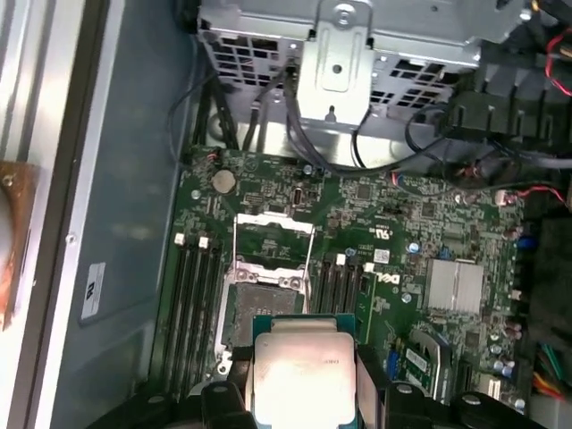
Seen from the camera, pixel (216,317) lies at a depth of 305 mm.
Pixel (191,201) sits 313 mm from the camera.
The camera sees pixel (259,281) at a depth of 305 mm.
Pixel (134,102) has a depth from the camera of 210 mm.
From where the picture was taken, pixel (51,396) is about 157 mm away.
